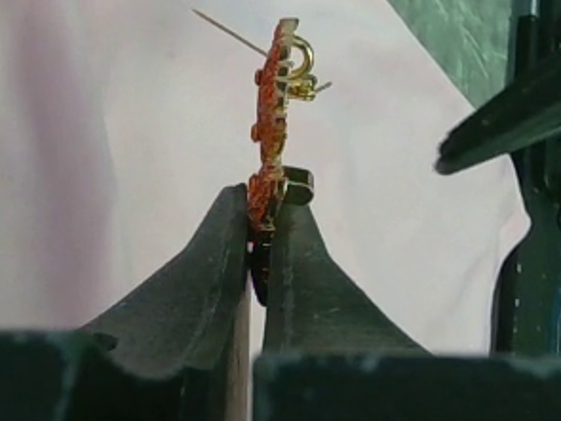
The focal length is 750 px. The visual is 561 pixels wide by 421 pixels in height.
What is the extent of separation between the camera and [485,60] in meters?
0.44

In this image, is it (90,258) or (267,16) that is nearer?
(90,258)

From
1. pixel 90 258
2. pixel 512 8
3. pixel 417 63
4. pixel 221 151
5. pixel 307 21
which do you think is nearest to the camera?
pixel 90 258

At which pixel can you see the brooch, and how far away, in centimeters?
(274, 101), 12.4 centimeters

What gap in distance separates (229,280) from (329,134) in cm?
21.9

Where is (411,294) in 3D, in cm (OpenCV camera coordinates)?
(6.3, 3.9, 36.2)

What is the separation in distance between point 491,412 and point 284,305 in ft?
0.19

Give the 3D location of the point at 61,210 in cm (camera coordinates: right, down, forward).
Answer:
(-6.2, 0.0, 21.4)

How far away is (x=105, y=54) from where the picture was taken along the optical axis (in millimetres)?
225

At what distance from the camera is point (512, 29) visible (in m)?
0.48

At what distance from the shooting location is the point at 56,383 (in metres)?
0.04

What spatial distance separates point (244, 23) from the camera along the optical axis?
273 millimetres

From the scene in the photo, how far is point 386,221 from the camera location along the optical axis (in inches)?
13.62

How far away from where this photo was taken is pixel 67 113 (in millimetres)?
214

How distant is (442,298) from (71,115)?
23.4cm

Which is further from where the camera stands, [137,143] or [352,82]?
[352,82]

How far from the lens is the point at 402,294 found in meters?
0.36
